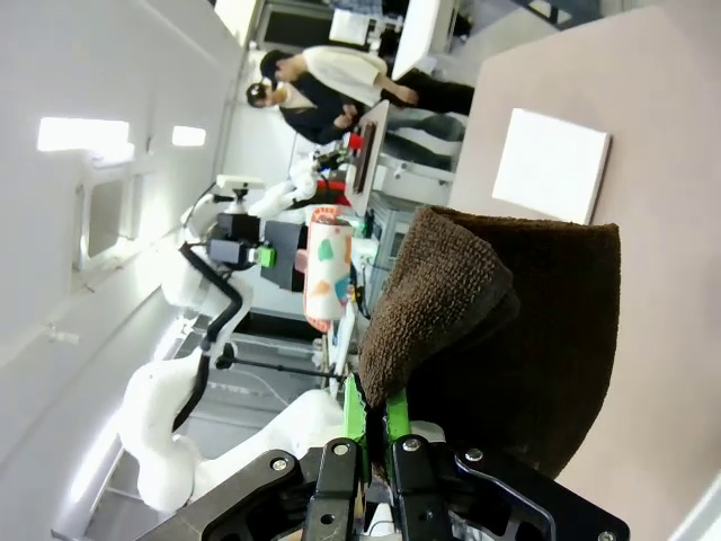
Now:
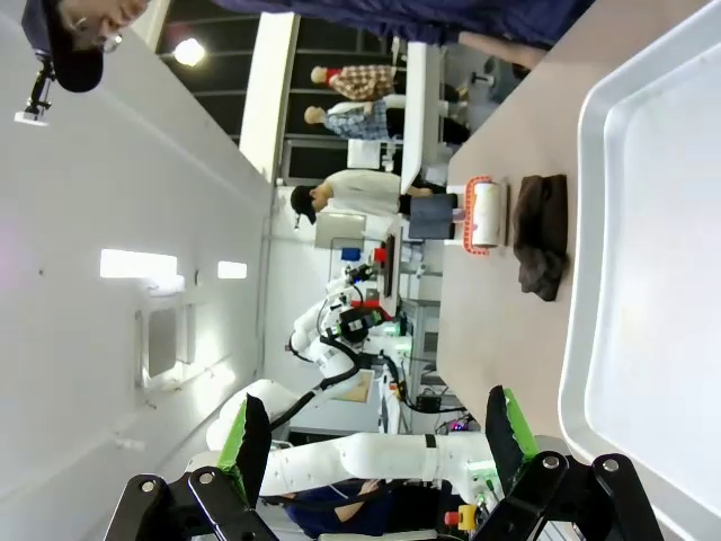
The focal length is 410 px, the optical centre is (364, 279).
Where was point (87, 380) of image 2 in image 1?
[18, 269]
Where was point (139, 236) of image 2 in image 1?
[86, 101]
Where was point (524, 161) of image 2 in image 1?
[661, 124]
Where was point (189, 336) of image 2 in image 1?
[135, 209]
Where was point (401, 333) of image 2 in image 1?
[366, 233]
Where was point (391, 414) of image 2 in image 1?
[343, 318]
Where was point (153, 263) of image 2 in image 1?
[100, 130]
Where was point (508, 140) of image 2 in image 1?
[625, 75]
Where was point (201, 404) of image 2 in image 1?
[141, 283]
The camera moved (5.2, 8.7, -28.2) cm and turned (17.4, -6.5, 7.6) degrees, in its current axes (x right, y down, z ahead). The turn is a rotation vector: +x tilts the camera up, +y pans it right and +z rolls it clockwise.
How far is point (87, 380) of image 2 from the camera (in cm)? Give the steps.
In image 1: (18, 269)
Lens distortion: too large to triangulate
Depth by eye ≈ 198.8 cm
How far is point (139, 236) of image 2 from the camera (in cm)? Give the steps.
In image 1: (86, 101)
Lens distortion: too large to triangulate
Depth by eye ≈ 257.6 cm
